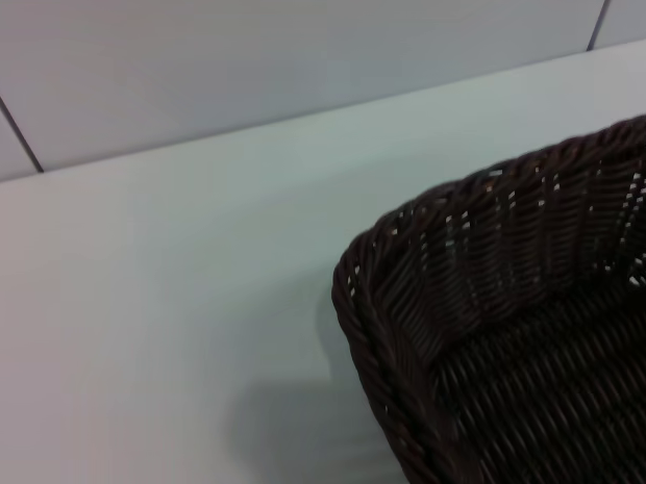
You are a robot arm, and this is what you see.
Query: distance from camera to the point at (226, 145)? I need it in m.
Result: Close to 0.512 metres.
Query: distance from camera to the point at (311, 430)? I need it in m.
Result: Close to 0.366 metres.
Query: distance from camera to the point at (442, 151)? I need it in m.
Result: Close to 0.500 metres.
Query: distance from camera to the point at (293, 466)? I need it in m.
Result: Close to 0.354 metres.
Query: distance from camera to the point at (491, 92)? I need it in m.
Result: Close to 0.536 metres.
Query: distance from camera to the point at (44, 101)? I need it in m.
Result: Close to 0.452 metres.
